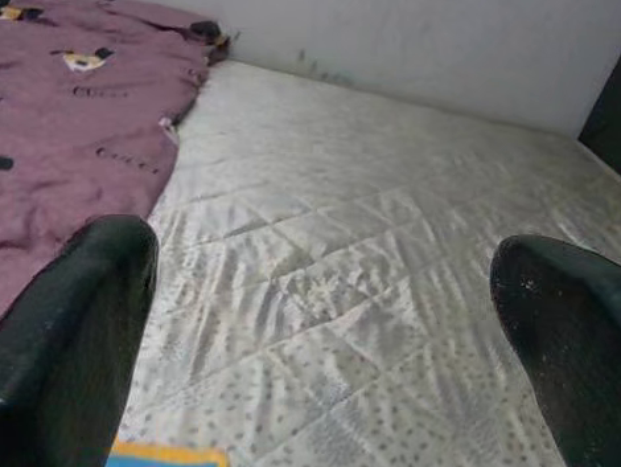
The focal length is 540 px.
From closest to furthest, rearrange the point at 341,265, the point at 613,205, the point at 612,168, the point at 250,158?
the point at 341,265, the point at 250,158, the point at 613,205, the point at 612,168

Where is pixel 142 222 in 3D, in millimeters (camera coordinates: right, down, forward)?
(-30, -2, 95)

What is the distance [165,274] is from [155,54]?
712mm

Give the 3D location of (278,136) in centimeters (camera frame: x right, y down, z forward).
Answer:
(-6.6, -19.3, 105.5)

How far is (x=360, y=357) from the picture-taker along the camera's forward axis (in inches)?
23.84

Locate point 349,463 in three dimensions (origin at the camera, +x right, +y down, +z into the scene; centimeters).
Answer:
(3.5, 20.8, 49.1)

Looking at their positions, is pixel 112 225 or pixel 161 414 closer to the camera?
pixel 112 225

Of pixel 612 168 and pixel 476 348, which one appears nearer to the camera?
pixel 476 348

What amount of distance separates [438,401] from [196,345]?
0.867 ft

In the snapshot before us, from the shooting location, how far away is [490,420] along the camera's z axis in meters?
0.578

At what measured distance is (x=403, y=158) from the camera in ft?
3.736

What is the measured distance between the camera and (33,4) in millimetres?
1187

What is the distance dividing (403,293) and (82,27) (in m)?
0.963

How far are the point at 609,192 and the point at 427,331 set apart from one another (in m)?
0.851

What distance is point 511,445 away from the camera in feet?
1.825

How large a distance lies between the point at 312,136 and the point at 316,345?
1.945ft

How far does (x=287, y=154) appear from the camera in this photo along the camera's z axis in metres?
1.000

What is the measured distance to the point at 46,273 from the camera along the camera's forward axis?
2.96 inches

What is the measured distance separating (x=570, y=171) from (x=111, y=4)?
1.203m

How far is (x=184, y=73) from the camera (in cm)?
112.4

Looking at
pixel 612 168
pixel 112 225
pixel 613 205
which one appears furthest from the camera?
pixel 612 168

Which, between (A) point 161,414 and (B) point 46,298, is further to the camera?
(A) point 161,414

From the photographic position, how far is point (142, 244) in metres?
0.091
